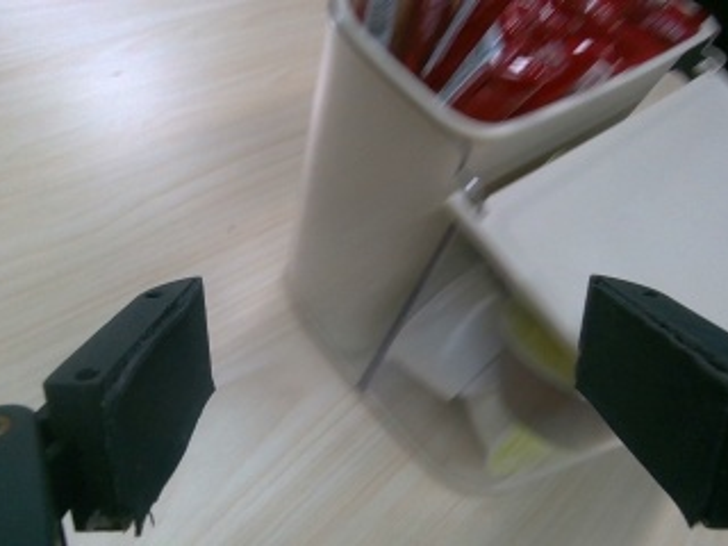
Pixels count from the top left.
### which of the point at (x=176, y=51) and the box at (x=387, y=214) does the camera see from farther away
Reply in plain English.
Seen from the camera, of the point at (x=176, y=51) and the box at (x=387, y=214) the further one is the point at (x=176, y=51).

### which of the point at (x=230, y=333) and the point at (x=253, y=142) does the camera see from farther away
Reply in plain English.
Seen from the camera, of the point at (x=230, y=333) and the point at (x=253, y=142) the further one is the point at (x=253, y=142).

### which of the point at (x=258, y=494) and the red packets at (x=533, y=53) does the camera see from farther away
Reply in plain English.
Seen from the camera, of the point at (x=258, y=494) and the red packets at (x=533, y=53) the further one is the point at (x=258, y=494).

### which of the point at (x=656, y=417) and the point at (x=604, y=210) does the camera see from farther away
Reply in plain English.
Seen from the camera, of the point at (x=656, y=417) and the point at (x=604, y=210) the further one is the point at (x=604, y=210).

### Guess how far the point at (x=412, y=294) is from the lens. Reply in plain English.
Measured from the camera, the point at (x=412, y=294) is 15.1 centimeters away.

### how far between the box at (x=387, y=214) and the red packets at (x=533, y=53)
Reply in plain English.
In the real scene, the box at (x=387, y=214) and the red packets at (x=533, y=53) are separated by 5.7 centimeters, point to point.

